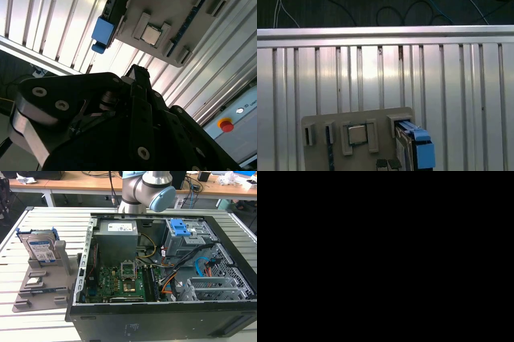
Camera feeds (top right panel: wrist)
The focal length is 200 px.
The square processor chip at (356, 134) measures 3.1 centimetres across.
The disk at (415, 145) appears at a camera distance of 21.9 centimetres.
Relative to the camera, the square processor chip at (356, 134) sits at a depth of 35.6 centimetres.
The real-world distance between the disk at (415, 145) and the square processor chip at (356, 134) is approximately 15.8 centimetres.
